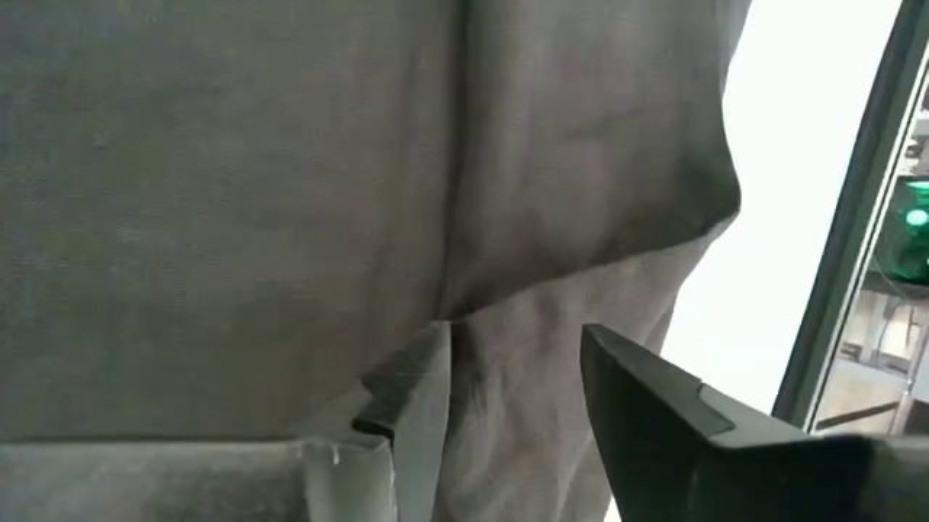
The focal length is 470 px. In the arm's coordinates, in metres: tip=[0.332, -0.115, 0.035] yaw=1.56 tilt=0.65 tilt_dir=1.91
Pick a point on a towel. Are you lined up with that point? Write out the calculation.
Towel: at (479, 306)
Where the gripper would land if it went straight down: (480, 329)
Error right in the image ≈ 0.001 m
Error up in the image ≈ 0.006 m
Image right, in the arm's axes = (cos(yaw), sin(yaw)) = (cos(1.56), sin(1.56)) = (0.011, 1.000)
Image up, in the arm's axes = (-sin(yaw), cos(yaw)) = (-1.000, 0.011)
Move = error right × image right + error up × image up = 0.001 × (0.011, 1.000) + 0.006 × (-1.000, 0.011) = (-0.006, 0.001) m
Goal = tip + move = (0.332, -0.115) + (-0.006, 0.001) = (0.326, -0.114) m
Distance to move = √((-0.006)² + 0.001²) = 0.006 m
Lined up (within 0.02 m)? 0.006 < 0.02, so yes
